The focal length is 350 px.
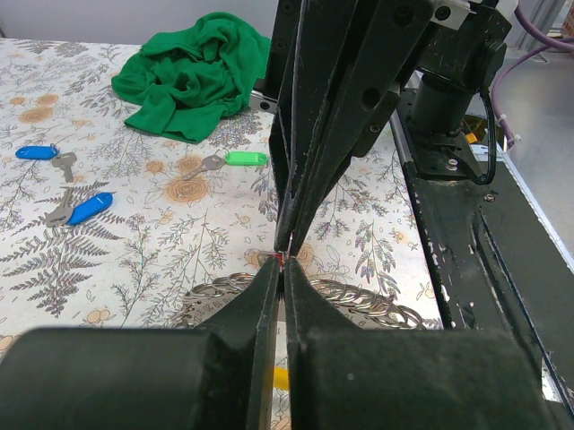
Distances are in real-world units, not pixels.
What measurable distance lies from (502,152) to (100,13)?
0.71 meters

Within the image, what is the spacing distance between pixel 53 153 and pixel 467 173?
465 mm

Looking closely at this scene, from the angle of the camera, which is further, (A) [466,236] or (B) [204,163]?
(B) [204,163]

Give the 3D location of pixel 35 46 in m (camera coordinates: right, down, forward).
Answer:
(-0.442, -0.302, 0.601)

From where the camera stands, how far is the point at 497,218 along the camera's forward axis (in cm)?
34.1

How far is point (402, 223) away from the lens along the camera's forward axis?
0.34m

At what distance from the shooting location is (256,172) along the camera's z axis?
38.5 centimetres

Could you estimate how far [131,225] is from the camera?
1.073ft

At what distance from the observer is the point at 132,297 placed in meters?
0.28

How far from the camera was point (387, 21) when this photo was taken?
13.3cm

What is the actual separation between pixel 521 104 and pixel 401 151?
239 millimetres

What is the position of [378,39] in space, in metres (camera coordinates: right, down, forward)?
(0.035, -0.071, 0.136)

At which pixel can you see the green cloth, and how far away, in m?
(193, 73), 0.442 m

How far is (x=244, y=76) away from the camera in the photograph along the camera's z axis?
1.551ft

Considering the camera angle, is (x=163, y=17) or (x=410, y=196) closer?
(x=410, y=196)

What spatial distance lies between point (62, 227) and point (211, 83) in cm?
25.8

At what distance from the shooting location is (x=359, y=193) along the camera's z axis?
14.48 inches

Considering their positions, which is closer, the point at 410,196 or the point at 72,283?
the point at 72,283
